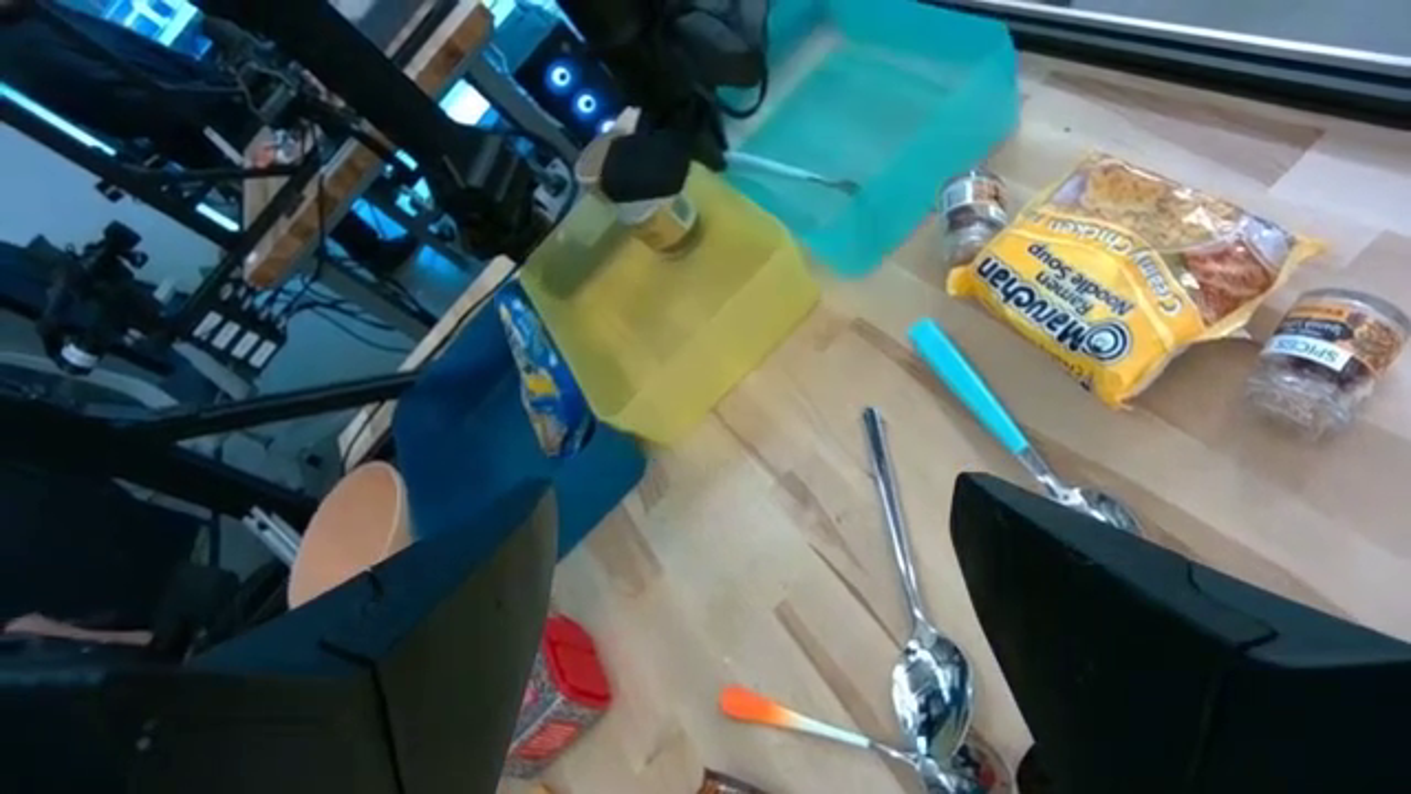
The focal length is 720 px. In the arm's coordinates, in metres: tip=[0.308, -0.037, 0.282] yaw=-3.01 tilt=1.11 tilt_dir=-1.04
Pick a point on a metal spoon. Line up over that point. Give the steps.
Metal spoon: pixel (938, 351)
Where the gripper would land: (1158, 753)
Gap right in the image ≈ -0.044 m
Gap up in the image ≈ 0.223 m
Image right, in the arm's axes = (cos(yaw), sin(yaw)) = (cos(-3.01), sin(-3.01)) = (-0.991, -0.131)
Image up, in the arm's axes = (-sin(yaw), cos(yaw)) = (0.131, -0.991)
Move = gap right · image right + gap up · image up = -0.044 · (-0.991, -0.131) + 0.223 · (0.131, -0.991) = (0.073, -0.215) m
Goal = tip + move = (0.308, -0.037) + (0.073, -0.215) = (0.381, -0.252) m
Length of the move = √(0.073² + (-0.215)²) = 0.227 m
Lined up already (within 0.02 m)? 0.227 ≥ 0.02, so no
